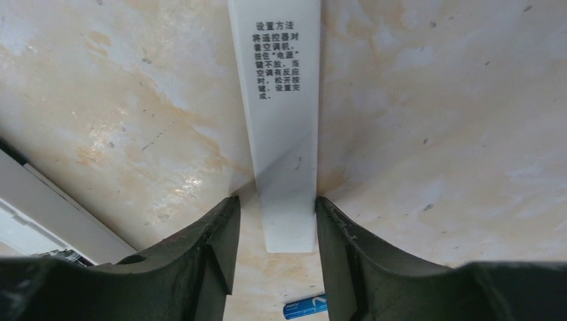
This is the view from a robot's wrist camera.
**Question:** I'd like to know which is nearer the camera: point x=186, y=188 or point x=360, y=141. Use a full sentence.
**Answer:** Comparing point x=186, y=188 with point x=360, y=141, the nearer to the camera is point x=360, y=141.

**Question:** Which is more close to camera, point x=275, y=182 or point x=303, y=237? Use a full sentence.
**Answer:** The nearer to the camera, of point x=275, y=182 and point x=303, y=237, is point x=275, y=182.

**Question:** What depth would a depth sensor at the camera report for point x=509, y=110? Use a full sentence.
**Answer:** The range from the camera to point x=509, y=110 is 11.4cm.

